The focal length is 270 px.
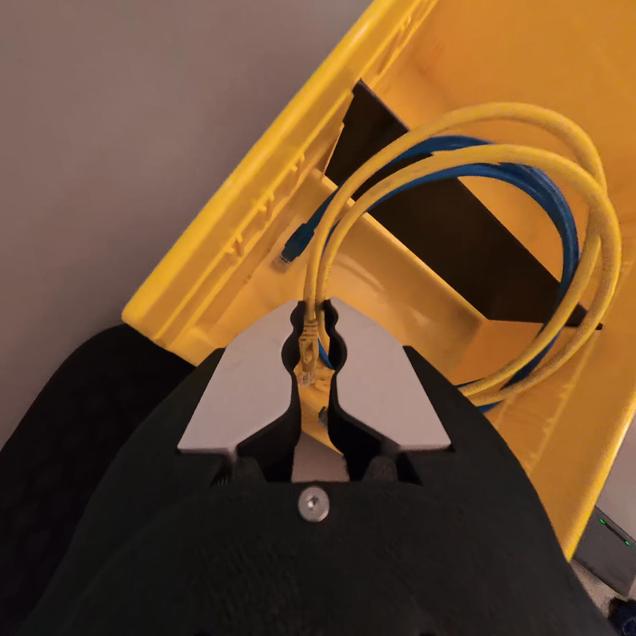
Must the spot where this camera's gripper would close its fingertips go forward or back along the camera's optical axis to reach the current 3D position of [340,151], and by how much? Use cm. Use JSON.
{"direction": "forward", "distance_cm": 2.0}

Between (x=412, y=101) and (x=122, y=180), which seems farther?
(x=412, y=101)

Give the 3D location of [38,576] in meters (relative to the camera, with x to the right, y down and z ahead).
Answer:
(-0.148, 0.137, 0.142)

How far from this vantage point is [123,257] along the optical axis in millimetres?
169

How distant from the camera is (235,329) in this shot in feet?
0.598

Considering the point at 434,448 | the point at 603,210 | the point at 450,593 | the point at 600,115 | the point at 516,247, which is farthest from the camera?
the point at 600,115

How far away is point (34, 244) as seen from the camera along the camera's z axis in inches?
6.17

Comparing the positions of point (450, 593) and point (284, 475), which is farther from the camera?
point (284, 475)

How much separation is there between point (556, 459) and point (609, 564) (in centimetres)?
32.2

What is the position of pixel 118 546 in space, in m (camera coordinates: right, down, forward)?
(-0.036, 0.041, 0.048)

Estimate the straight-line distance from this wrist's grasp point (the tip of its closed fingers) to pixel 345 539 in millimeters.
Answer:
109

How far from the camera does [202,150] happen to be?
0.180 meters

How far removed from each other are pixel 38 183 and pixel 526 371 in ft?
1.028

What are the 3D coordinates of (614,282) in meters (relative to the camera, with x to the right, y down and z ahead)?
(0.138, -0.017, 0.124)

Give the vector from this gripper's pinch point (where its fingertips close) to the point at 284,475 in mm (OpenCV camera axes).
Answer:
(-22, 118, 44)

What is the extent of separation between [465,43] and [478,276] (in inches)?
6.65

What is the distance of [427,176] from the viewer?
0.119 metres

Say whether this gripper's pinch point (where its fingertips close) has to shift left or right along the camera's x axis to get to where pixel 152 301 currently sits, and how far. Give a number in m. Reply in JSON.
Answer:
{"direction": "left", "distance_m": 0.050}

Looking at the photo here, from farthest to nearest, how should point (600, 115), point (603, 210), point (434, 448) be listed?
1. point (600, 115)
2. point (603, 210)
3. point (434, 448)

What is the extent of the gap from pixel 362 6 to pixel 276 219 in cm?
20.2

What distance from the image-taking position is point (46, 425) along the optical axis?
0.468 ft

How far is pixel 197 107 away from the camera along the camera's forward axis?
179mm

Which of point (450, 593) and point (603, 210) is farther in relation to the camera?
point (603, 210)

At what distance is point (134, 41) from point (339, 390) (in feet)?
0.814

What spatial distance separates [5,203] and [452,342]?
316 millimetres

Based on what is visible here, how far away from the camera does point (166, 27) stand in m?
0.173

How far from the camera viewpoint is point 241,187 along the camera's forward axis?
3.52 inches
